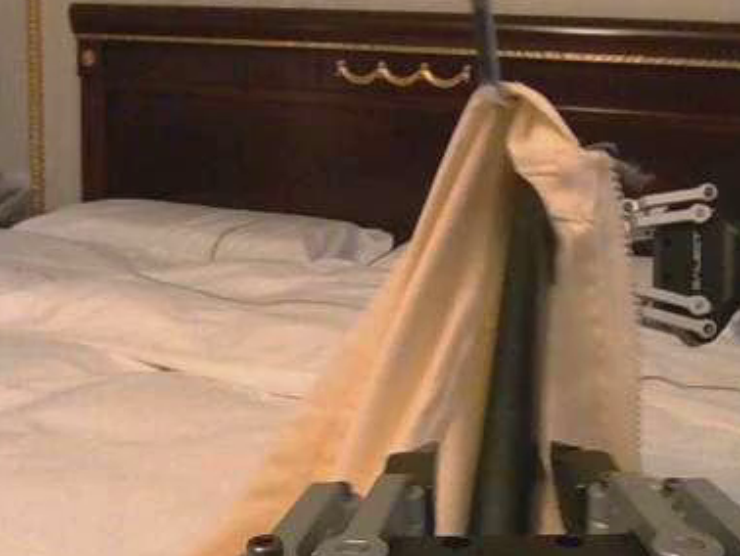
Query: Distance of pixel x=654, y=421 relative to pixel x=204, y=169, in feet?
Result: 5.4 feet
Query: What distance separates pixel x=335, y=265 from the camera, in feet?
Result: 4.5 feet
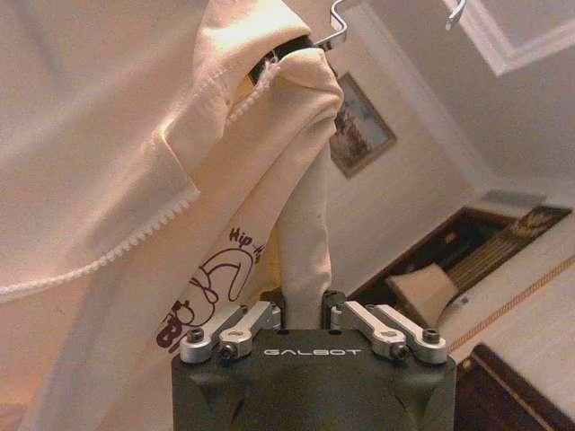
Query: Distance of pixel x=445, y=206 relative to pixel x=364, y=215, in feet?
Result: 2.7 feet
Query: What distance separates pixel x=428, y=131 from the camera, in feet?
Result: 11.4 feet
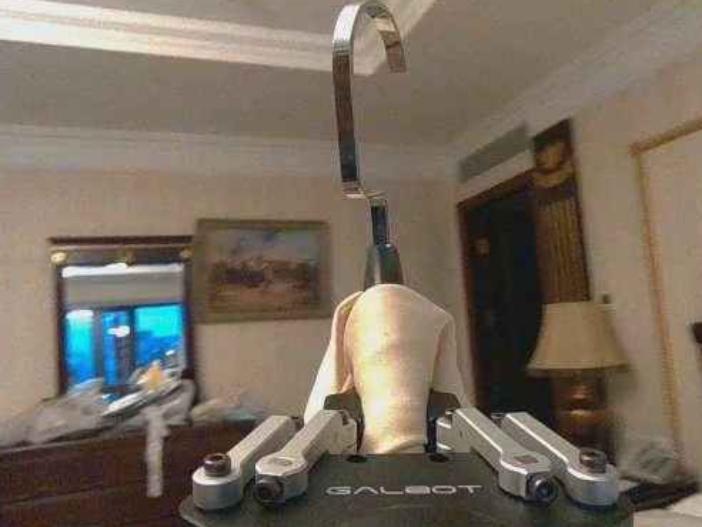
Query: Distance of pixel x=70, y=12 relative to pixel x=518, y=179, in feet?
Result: 7.9 feet
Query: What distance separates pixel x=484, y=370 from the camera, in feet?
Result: 12.3 feet
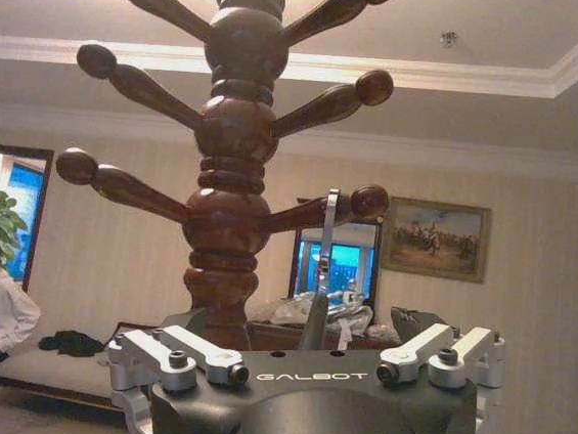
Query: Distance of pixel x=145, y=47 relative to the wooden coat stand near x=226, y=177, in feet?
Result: 8.9 feet
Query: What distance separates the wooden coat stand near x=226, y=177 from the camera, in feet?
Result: 1.2 feet
